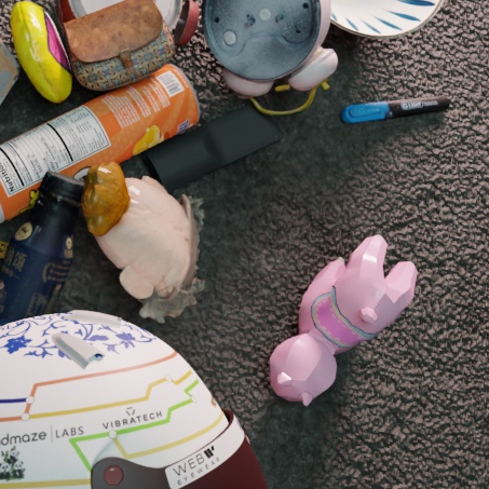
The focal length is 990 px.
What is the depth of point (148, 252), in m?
0.822
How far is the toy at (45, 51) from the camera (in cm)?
88.2
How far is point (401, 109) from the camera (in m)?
0.999
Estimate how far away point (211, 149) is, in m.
0.936
